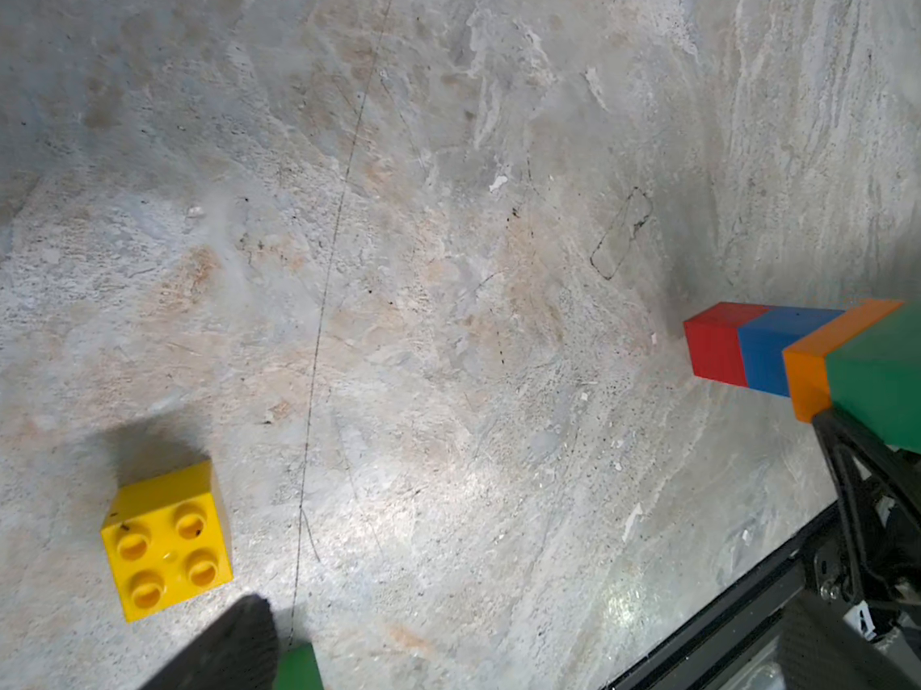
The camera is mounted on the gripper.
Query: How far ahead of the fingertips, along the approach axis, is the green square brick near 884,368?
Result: I'd say 11.1 cm.
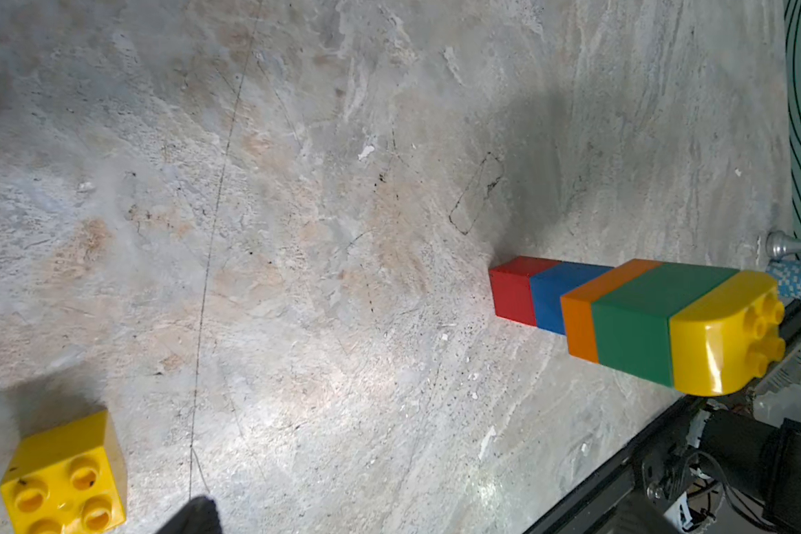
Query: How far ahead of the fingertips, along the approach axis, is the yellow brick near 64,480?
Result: I'd say 5.5 cm.
